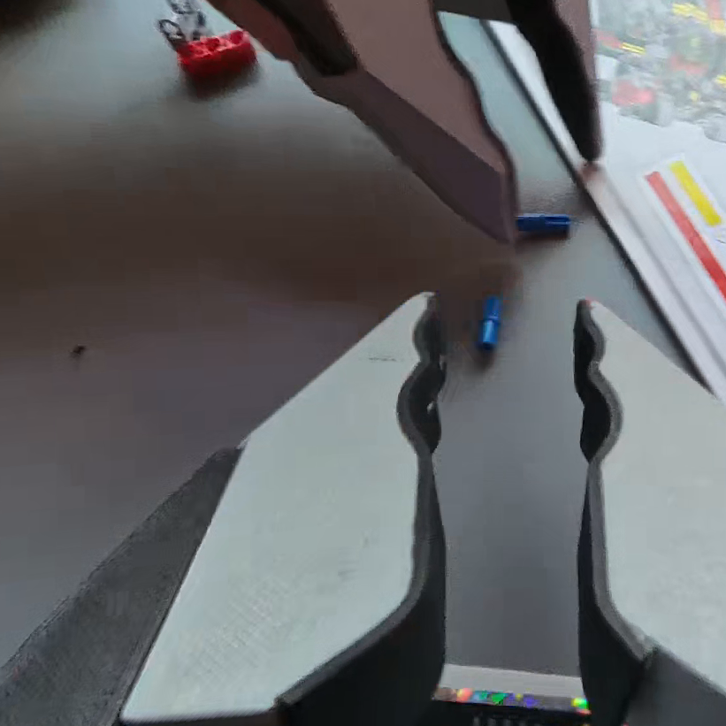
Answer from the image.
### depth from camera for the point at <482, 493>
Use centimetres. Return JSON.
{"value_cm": 17.3}

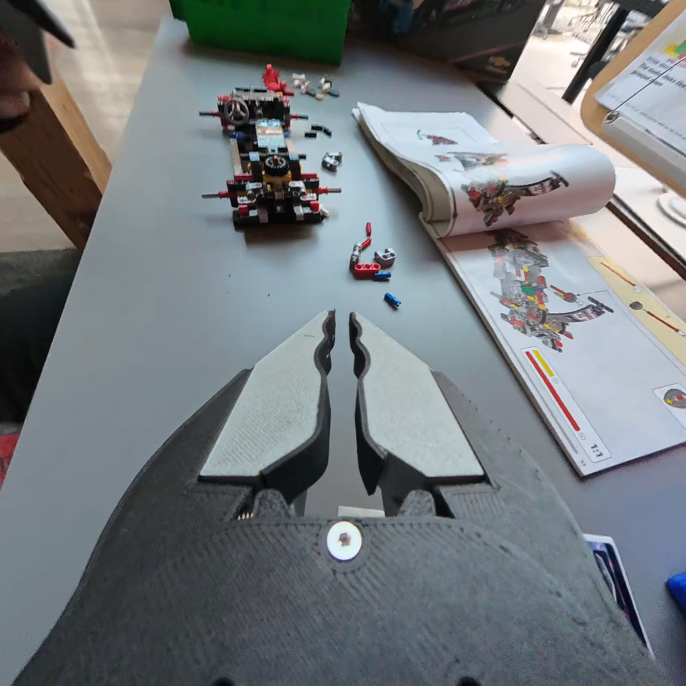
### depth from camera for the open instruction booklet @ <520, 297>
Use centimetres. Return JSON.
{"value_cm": 26.2}

